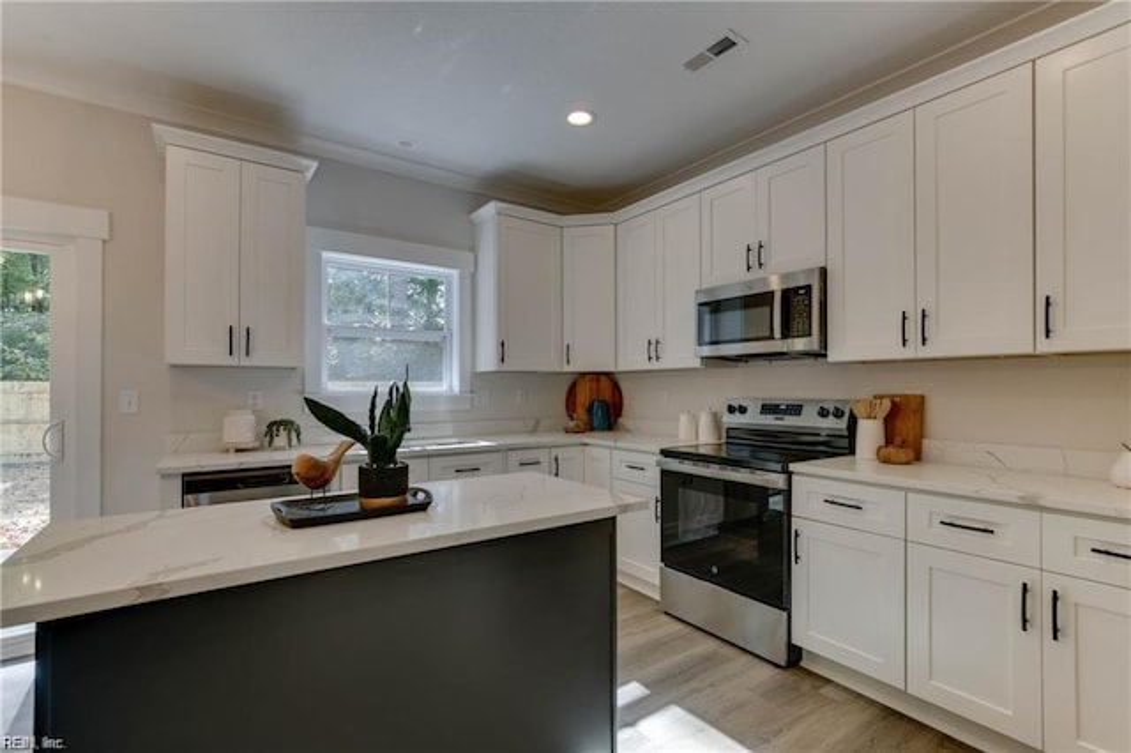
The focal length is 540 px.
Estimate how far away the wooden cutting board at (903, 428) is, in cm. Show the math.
Opposite edges: (900, 393), (900, 463)
True size: about 33.3 cm
Apparent size = 463 - 393 = 70 px
Depth = focal length * true size / apparent size = 540 * 33.3 / 70 = 256.9 cm
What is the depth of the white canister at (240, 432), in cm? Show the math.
Opposite edges: (240, 409), (240, 449)
True size: about 21.4 cm
Apparent size = 449 - 409 = 40 px
Depth = focal length * true size / apparent size = 540 * 21.4 / 40 = 288.9 cm
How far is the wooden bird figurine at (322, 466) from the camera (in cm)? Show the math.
Opposite edges: (291, 465), (354, 445)
True size: about 17.4 cm
Apparent size = sqrt((354 - 291)^2 + (465 - 445)^2) = 66 px
Depth = focal length * true size / apparent size = 540 * 17.4 / 66 = 142.4 cm
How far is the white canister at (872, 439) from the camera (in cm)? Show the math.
Opposite edges: (870, 418), (870, 460)
True size: about 20.0 cm
Apparent size = 460 - 418 = 42 px
Depth = focal length * true size / apparent size = 540 * 20.0 / 42 = 257.1 cm
